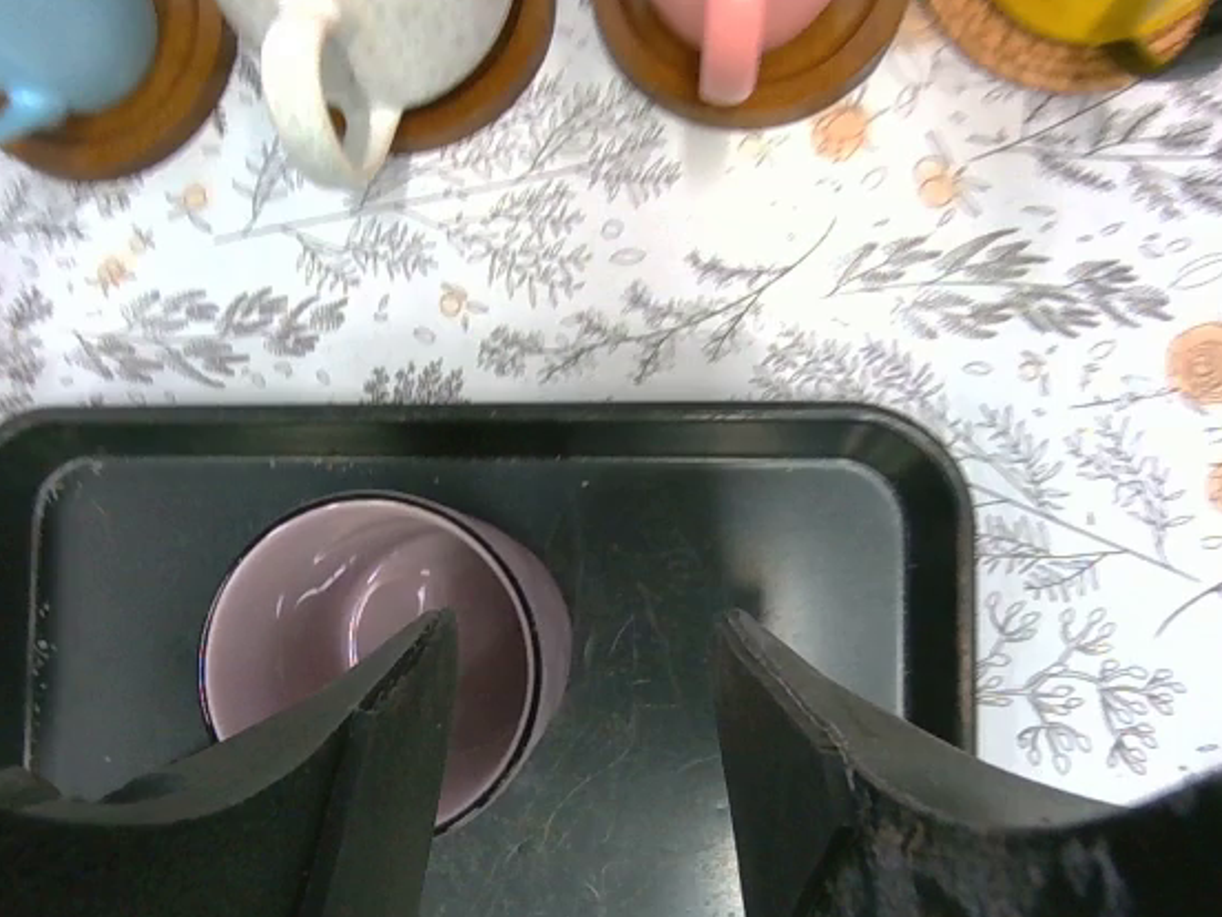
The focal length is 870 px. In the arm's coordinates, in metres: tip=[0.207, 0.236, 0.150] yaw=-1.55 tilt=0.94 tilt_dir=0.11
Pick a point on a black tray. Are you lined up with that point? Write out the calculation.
Black tray: pixel (583, 913)
Spot straight below the gripper: (643, 606)
Error right in the image ≈ -0.021 m
Error up in the image ≈ -0.103 m
Image right, in the arm's axes = (cos(yaw), sin(yaw)) = (cos(-1.55), sin(-1.55)) = (0.021, -1.000)
Image up, in the arm's axes = (-sin(yaw), cos(yaw)) = (1.000, 0.021)
Move = error right × image right + error up × image up = -0.021 × (0.021, -1.000) + (-0.103) × (1.000, 0.021) = (-0.103, 0.019) m
New position = tip + move = (0.207, 0.236) + (-0.103, 0.019) = (0.104, 0.255) m
Distance to move = √((-0.103)² + 0.019²) = 0.105 m
Lined up (within 0.02 m)? 0.105 ≥ 0.02, so no
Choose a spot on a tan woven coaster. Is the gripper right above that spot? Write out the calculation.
Tan woven coaster: pixel (1019, 56)
Spot straight below the gripper: (643, 606)
Error right in the image ≈ 0.127 m
Error up in the image ≈ 0.179 m
Image right, in the arm's axes = (cos(yaw), sin(yaw)) = (cos(-1.55), sin(-1.55)) = (0.021, -1.000)
Image up, in the arm's axes = (-sin(yaw), cos(yaw)) = (1.000, 0.021)
Move = error right × image right + error up × image up = 0.127 × (0.021, -1.000) + 0.179 × (1.000, 0.021) = (0.182, -0.123) m
New position = tip + move = (0.207, 0.236) + (0.182, -0.123) = (0.389, 0.113) m
Distance to move = √(0.182² + (-0.123)²) = 0.220 m
Lined up (within 0.02 m)? 0.220 ≥ 0.02, so no
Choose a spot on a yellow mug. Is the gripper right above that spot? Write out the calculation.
Yellow mug: pixel (1114, 18)
Spot straight below the gripper: (643, 606)
Error right in the image ≈ 0.145 m
Error up in the image ≈ 0.174 m
Image right, in the arm's axes = (cos(yaw), sin(yaw)) = (cos(-1.55), sin(-1.55)) = (0.021, -1.000)
Image up, in the arm's axes = (-sin(yaw), cos(yaw)) = (1.000, 0.021)
Move = error right × image right + error up × image up = 0.145 × (0.021, -1.000) + 0.174 × (1.000, 0.021) = (0.177, -0.141) m
New position = tip + move = (0.207, 0.236) + (0.177, -0.141) = (0.384, 0.095) m
Distance to move = √(0.177² + (-0.141)²) = 0.226 m
Lined up (within 0.02 m)? 0.226 ≥ 0.02, so no
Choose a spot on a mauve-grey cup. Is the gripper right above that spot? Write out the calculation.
Mauve-grey cup: pixel (355, 565)
Spot straight below the gripper: (643, 606)
Error right in the image ≈ -0.084 m
Error up in the image ≈ 0.014 m
Image right, in the arm's axes = (cos(yaw), sin(yaw)) = (cos(-1.55), sin(-1.55)) = (0.021, -1.000)
Image up, in the arm's axes = (-sin(yaw), cos(yaw)) = (1.000, 0.021)
Move = error right × image right + error up × image up = -0.084 × (0.021, -1.000) + 0.014 × (1.000, 0.021) = (0.012, 0.084) m
New position = tip + move = (0.207, 0.236) + (0.012, 0.084) = (0.219, 0.320) m
Distance to move = √(0.012² + 0.084²) = 0.085 m
Lined up (within 0.02 m)? 0.085 ≥ 0.02, so no
